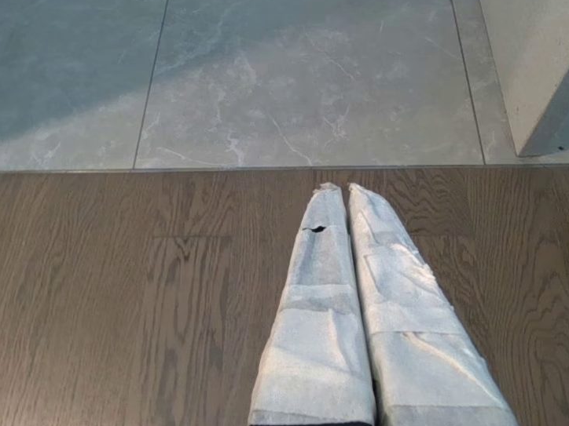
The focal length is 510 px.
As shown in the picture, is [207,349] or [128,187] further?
[128,187]

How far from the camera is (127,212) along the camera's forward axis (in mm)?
853

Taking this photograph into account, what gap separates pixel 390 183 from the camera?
854mm

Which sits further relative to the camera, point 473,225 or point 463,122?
point 463,122

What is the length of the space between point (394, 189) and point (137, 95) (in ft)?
1.691

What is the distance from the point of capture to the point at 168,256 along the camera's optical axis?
807mm

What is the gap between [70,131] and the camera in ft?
3.098

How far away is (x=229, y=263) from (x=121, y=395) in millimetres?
241

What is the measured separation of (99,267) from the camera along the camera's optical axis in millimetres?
803

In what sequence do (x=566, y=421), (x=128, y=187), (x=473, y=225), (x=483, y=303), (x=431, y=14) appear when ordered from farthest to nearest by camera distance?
1. (x=431, y=14)
2. (x=128, y=187)
3. (x=473, y=225)
4. (x=483, y=303)
5. (x=566, y=421)

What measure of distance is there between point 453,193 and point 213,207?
397 millimetres

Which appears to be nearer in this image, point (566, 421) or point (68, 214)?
point (566, 421)

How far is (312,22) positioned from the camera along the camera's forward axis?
3.496 feet

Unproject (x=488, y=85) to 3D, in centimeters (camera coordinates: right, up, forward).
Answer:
(38.1, 23.8, 95.6)

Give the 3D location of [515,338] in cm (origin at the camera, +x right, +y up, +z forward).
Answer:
(33.0, -18.0, 71.6)

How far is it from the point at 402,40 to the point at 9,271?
0.826 m

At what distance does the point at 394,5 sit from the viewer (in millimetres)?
1079

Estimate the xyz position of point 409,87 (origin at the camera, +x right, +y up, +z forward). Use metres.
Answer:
(0.232, 0.235, 0.963)

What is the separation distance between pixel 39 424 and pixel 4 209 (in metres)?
0.370

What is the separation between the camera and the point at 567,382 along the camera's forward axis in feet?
2.236

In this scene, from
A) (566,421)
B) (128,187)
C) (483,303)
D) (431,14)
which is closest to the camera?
(566,421)

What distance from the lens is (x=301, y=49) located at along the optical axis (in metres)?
1.027

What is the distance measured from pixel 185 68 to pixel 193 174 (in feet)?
0.834
